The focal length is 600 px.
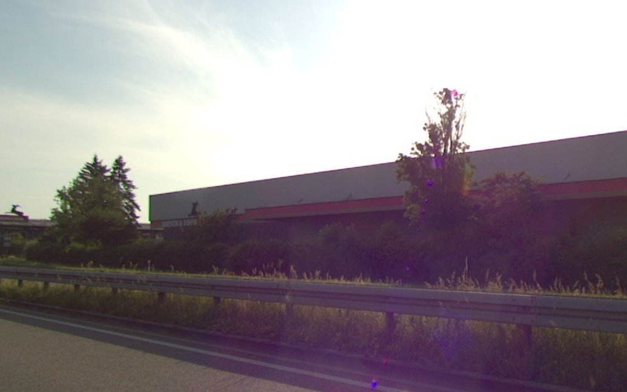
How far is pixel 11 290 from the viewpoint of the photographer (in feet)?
58.9

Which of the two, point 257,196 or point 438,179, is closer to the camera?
point 438,179

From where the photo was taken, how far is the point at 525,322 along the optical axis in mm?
5872

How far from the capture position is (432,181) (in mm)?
37339

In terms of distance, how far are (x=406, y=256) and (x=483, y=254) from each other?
19.1 feet

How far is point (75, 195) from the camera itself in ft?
267

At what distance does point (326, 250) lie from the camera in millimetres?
42154

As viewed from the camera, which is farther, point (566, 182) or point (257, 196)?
point (257, 196)

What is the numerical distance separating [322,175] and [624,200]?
30.1 metres

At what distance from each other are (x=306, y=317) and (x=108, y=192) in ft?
254

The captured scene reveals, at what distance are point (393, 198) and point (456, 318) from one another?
3906 cm

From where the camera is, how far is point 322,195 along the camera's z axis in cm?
5821

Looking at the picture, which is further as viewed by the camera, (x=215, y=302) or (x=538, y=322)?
(x=215, y=302)

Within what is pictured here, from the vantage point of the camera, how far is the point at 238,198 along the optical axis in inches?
2725

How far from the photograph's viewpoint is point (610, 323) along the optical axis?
5.23m

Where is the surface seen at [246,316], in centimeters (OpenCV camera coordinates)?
(-106, 187, 983)

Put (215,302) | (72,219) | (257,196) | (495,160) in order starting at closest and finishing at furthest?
(215,302)
(495,160)
(257,196)
(72,219)

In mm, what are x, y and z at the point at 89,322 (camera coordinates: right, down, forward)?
(-4305, 2426, 12486)

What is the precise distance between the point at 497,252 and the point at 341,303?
25.3 meters

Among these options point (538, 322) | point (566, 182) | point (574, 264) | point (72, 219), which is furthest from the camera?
point (72, 219)

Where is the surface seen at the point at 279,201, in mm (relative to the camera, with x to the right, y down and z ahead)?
(-3309, 544, 63517)

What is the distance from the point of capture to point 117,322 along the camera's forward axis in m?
11.6

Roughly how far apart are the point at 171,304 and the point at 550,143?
114 feet
